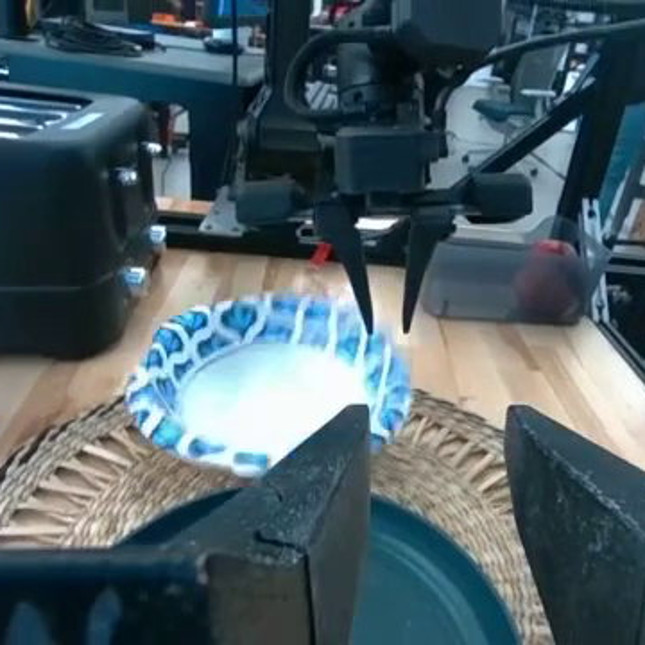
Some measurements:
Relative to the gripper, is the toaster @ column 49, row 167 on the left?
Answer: yes
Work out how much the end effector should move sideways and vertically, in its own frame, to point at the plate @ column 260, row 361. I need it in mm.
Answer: Move the gripper 103 millimeters left and 111 millimeters down.
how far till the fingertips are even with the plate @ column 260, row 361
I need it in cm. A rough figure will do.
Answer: Close to 29 centimeters.
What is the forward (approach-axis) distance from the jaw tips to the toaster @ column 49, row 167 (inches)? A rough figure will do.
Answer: 12 inches forward.
